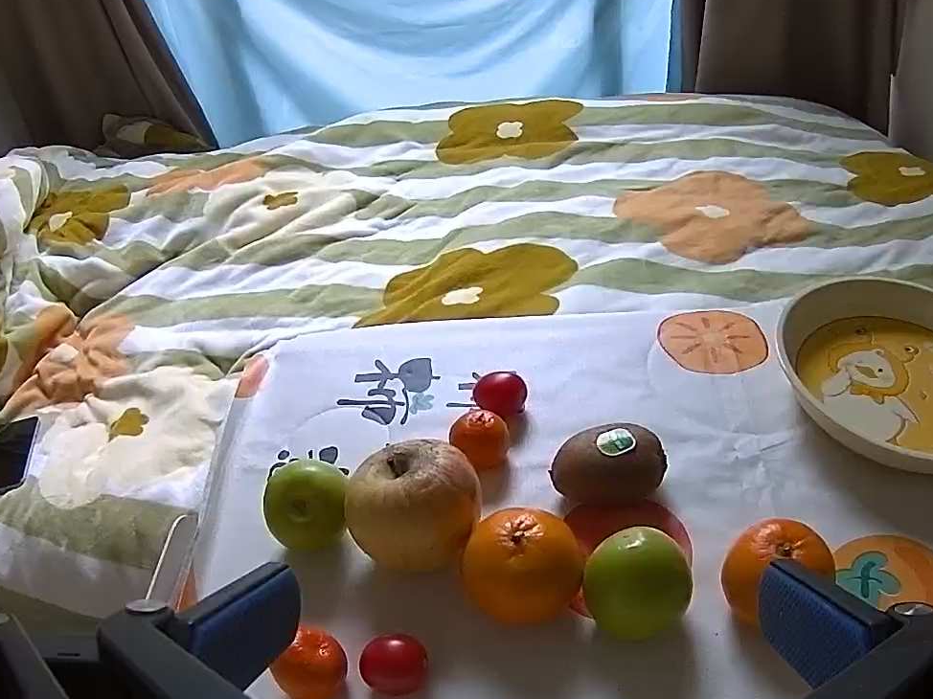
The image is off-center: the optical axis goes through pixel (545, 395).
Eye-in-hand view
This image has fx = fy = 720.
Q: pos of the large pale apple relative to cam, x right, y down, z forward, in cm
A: (-5.5, 4.8, 34.3)
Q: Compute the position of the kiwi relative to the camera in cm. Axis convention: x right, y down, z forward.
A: (4.4, 3.0, 38.7)
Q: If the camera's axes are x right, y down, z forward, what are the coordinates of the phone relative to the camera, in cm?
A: (-65.3, 6.1, 72.3)
